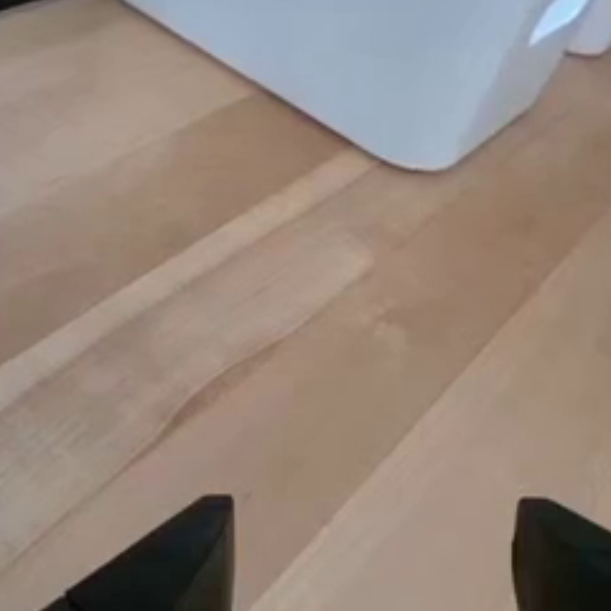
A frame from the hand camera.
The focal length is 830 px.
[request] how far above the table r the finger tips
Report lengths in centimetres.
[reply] 8.3
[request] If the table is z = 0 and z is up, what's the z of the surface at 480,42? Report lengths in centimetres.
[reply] 5.8
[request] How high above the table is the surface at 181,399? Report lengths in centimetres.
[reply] 0.0
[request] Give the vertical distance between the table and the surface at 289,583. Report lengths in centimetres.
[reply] 0.0
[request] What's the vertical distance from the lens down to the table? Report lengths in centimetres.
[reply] 17.4
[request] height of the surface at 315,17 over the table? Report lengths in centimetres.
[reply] 4.0
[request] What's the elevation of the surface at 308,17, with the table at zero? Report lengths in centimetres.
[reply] 3.9
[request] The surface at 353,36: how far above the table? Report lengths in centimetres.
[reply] 4.1
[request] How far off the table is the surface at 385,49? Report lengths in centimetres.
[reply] 4.3
